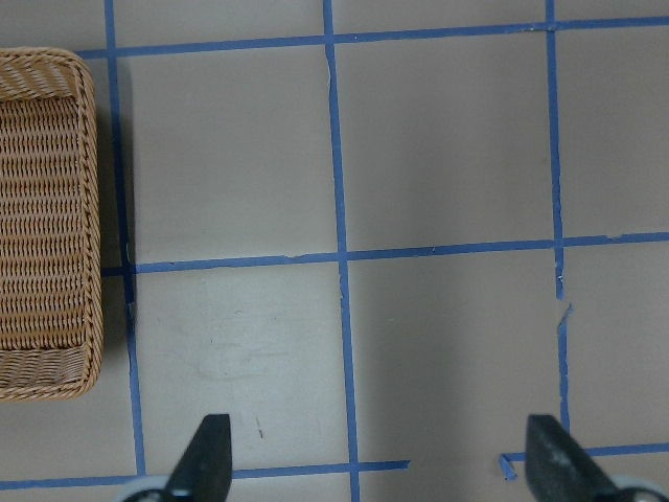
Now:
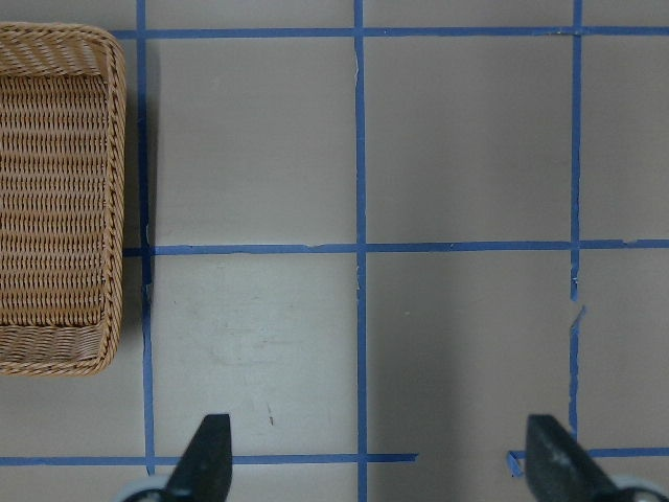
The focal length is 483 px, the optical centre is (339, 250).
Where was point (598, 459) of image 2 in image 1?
[596, 458]
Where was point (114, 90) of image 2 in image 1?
[83, 111]
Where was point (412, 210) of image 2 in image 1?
[392, 216]
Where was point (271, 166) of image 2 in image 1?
[248, 179]
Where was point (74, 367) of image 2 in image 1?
[59, 390]
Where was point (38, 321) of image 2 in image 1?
[22, 345]
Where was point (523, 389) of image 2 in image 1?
[513, 391]
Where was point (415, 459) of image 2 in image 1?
[408, 466]
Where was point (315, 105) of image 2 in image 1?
[289, 114]
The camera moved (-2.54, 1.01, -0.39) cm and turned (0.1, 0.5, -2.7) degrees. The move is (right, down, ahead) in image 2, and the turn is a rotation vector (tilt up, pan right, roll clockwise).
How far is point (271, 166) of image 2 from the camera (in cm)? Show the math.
In image 1: (248, 179)
Lens distortion: small
Corrected for the turn = (248, 179) rotated by (-0.1, -0.5, 2.7) degrees = (247, 175)
Disparity in x = 247 - 271 = -24 px
Pixels from centre = 247 - 339 = -92 px
Depth = (focal length · move right - pixels from centre · move ahead) / disparity = (483 · (-2.54) - (-92) · (-0.39)) / (-24) = (-1226.82 - 35.88) / (-24) = -1262.7 / (-24) = 52.6 cm
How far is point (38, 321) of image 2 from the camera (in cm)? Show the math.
In image 1: (22, 345)
Lens distortion: small
Corrected for the turn = (22, 345) rotated by (-0.1, -0.5, 2.7) degrees = (12, 331)
Disparity in x = 12 - 38 = -26 px
Pixels from centre = 12 - 339 = -327 px
Depth = (focal length · move right - pixels from centre · move ahead) / disparity = (483 · (-2.54) - (-327) · (-0.39)) / (-26) = (-1226.82 - 127.53) / (-26) = -1354.35 / (-26) = 52.1 cm
